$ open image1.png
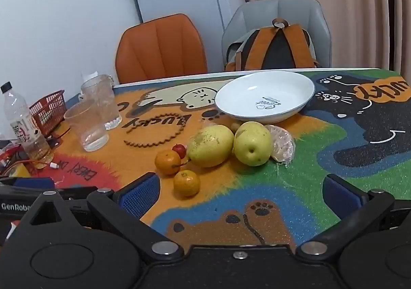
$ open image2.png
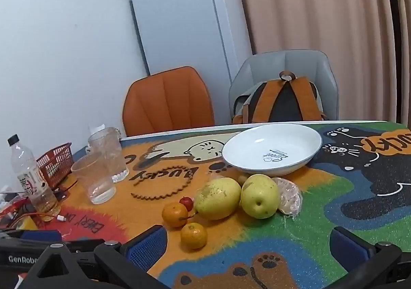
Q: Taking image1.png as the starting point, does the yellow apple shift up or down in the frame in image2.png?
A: Down
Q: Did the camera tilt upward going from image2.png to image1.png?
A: No
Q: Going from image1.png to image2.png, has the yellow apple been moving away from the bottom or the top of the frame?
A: The top
